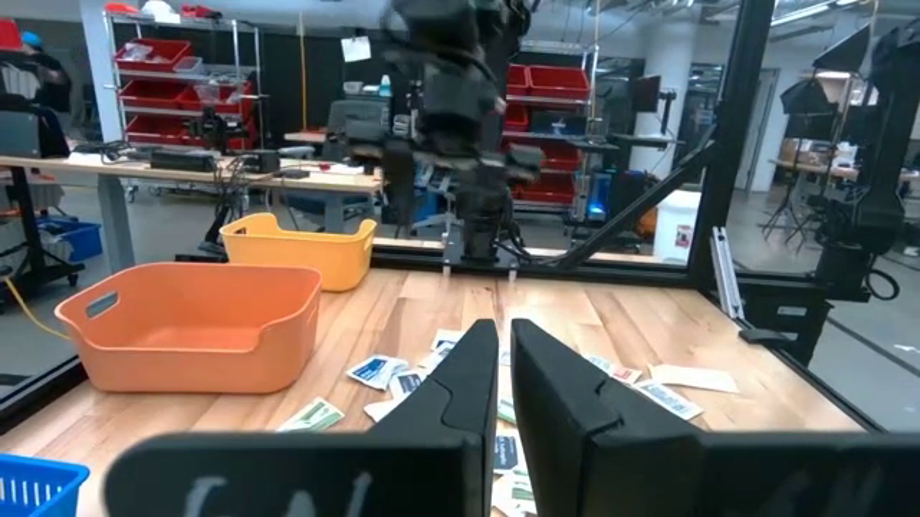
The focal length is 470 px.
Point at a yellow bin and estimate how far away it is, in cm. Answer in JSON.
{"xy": [260, 244], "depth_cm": 62.6}
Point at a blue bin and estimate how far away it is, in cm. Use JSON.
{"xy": [39, 481], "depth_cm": 25.4}
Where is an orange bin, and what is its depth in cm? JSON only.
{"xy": [183, 328], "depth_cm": 50.9}
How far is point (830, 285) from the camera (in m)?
0.759
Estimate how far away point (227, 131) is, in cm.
250.7
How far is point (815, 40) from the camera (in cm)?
463.7
